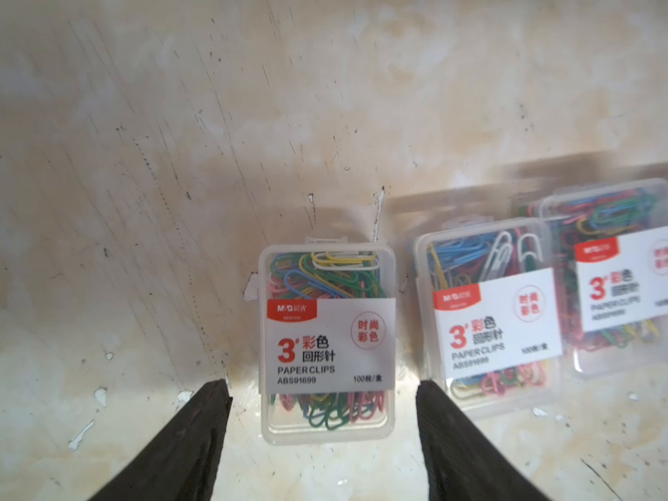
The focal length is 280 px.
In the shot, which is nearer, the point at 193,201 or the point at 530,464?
the point at 193,201

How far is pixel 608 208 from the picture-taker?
0.371ft

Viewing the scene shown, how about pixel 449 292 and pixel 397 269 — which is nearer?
pixel 449 292

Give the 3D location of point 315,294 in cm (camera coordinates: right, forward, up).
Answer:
(-0.7, 10.0, -1.4)

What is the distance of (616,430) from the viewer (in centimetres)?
14.9

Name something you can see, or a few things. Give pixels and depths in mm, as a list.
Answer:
- table (85, 173): 107 mm
- end case (334, 336): 101 mm

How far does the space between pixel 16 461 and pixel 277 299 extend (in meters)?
0.134

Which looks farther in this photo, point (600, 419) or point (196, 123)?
point (600, 419)

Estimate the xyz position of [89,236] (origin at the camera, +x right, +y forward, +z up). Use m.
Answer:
(-0.101, 0.109, 0.005)

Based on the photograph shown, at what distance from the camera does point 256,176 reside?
11.6 centimetres

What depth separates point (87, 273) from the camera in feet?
0.361

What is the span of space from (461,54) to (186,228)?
5.46 inches

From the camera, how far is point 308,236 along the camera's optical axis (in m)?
0.121

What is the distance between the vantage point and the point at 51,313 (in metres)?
0.109

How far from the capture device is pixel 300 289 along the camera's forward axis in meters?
0.101

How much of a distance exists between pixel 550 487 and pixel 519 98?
0.173m

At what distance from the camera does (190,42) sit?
109 millimetres

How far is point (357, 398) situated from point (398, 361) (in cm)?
3.4
